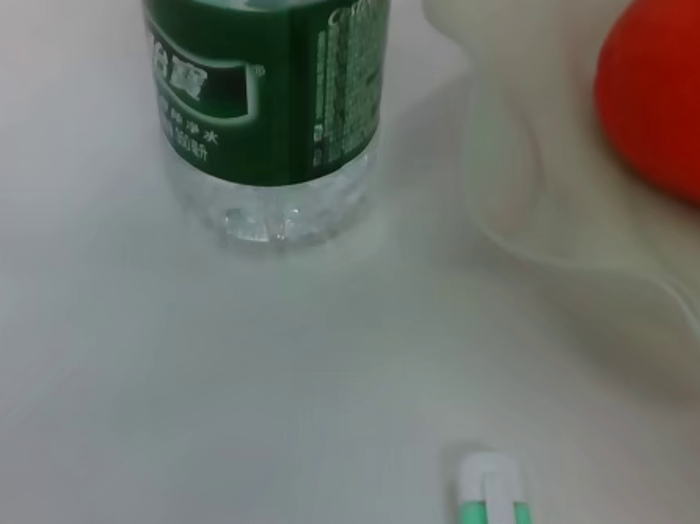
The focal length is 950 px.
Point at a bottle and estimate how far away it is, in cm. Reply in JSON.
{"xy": [267, 35], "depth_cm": 20.3}
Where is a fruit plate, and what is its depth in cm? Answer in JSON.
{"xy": [664, 273], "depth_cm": 25.8}
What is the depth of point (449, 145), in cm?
28.7
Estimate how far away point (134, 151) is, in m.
0.286
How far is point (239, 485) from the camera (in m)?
0.225
